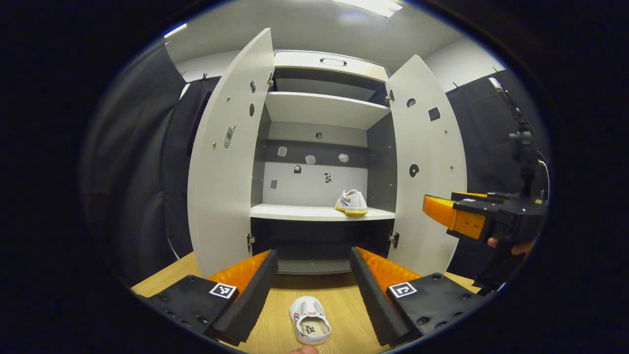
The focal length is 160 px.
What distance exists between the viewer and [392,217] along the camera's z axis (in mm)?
468

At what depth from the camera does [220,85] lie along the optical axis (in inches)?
7.03

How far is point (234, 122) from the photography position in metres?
0.267

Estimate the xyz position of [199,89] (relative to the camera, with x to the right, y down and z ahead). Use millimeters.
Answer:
(-911, -820, 799)

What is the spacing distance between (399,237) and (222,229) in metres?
0.484

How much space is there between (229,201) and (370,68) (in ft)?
2.543

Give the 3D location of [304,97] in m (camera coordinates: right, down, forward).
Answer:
(-0.035, -0.350, 0.513)

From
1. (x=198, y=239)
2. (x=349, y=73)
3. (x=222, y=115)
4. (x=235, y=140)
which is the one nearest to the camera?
(x=198, y=239)

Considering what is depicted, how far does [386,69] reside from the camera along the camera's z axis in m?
0.503

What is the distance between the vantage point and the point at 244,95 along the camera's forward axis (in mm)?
280

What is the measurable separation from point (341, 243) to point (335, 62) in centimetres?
92.4

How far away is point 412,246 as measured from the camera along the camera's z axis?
347 millimetres

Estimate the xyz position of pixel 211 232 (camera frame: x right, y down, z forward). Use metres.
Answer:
(-0.163, 0.094, 0.200)

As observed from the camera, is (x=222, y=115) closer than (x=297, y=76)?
Yes

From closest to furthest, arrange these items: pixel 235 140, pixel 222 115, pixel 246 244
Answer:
pixel 222 115 → pixel 235 140 → pixel 246 244

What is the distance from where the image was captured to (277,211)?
48.6 centimetres

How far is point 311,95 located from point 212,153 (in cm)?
45.0

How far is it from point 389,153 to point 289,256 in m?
0.577

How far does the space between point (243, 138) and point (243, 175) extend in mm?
104

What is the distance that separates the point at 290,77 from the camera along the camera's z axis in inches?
22.34

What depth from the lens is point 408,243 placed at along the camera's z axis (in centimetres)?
36.9

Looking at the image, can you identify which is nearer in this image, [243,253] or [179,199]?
[243,253]
